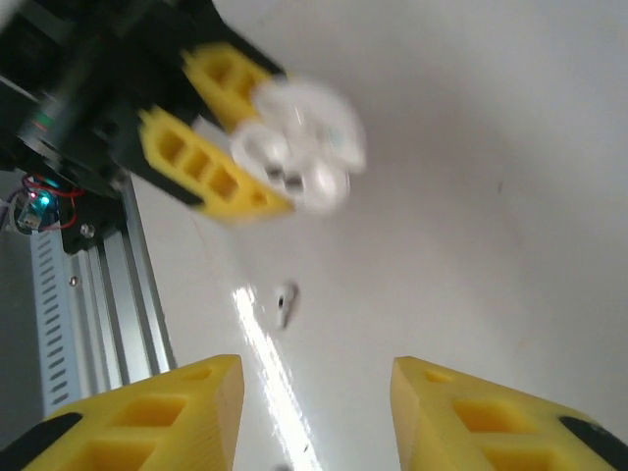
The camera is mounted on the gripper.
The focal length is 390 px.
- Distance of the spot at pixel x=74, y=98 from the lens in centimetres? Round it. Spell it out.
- Fourteen centimetres
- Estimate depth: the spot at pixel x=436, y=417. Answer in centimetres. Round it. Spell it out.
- Six centimetres
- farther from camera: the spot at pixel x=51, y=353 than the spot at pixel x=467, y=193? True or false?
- True
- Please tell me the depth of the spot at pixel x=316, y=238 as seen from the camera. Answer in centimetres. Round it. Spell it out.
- Thirty centimetres
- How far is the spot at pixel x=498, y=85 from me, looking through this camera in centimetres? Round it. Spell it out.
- Twenty-nine centimetres
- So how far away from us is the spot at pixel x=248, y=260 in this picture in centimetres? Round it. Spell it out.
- Thirty-two centimetres
